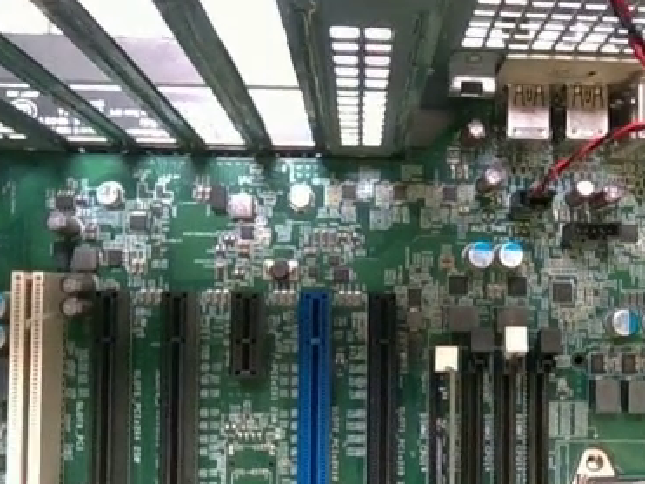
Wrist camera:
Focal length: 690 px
Camera-to-green motherboard @ (249, 225) range?
Answer:
roughly 22.0 cm
Camera-to-point (531, 343) range?
Answer:
roughly 20.7 cm
Camera-to-point (164, 98) range?
Answer:
roughly 17.6 cm
Camera-to-point (108, 446) range?
Answer:
roughly 20.6 cm
Camera-to-point (607, 136) range?
Answer:
roughly 17.1 cm
Camera-to-point (266, 213) range?
Answer:
roughly 22.1 cm
closest to cam between point (477, 237) and point (611, 35)?
Answer:
point (611, 35)
What is the direct line distance between point (164, 98) and the green motherboard @ (249, 225)?
Answer:
roughly 5.6 cm
